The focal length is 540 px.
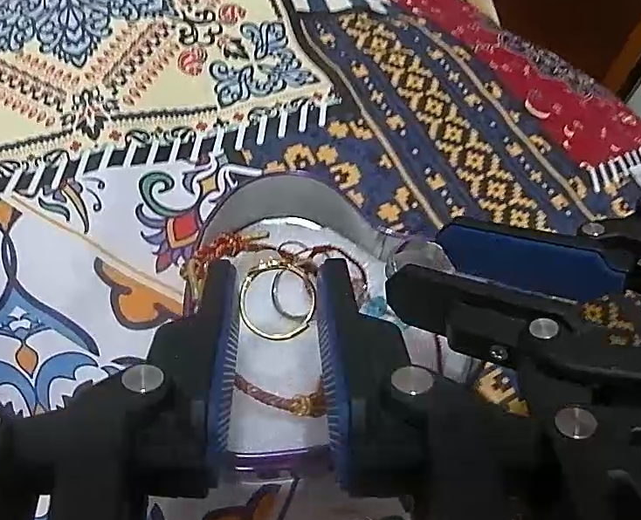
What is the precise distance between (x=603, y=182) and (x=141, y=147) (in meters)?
0.221

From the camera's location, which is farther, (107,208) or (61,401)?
(107,208)

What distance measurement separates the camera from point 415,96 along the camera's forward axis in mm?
254

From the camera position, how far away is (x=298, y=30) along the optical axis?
271 millimetres

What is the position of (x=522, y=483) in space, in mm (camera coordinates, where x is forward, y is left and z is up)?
(73, -31, -35)

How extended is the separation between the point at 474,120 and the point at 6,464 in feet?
0.804

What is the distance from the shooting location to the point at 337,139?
0.771ft

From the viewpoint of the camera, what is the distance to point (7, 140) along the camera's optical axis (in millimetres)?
192

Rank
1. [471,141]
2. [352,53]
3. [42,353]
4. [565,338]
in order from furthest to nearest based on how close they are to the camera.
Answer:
[352,53], [471,141], [42,353], [565,338]

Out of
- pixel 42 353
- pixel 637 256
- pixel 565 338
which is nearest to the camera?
pixel 565 338

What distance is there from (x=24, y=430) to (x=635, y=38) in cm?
129.1

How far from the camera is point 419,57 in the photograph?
0.884 ft

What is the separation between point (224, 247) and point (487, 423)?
10.7cm

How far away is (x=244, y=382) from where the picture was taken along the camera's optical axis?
142 millimetres

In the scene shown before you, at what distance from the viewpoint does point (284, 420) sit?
0.462 feet

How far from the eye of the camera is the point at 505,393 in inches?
7.17

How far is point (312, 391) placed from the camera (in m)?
0.147

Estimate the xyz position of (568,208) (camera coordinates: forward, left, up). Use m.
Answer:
(0.231, -0.115, 0.019)

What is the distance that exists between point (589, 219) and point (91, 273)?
214 millimetres

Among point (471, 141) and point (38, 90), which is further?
point (471, 141)

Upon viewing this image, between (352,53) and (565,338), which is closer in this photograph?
(565,338)

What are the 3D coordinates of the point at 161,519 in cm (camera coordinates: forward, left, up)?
(13.6, 4.3, -7.6)

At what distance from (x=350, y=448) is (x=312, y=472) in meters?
0.090
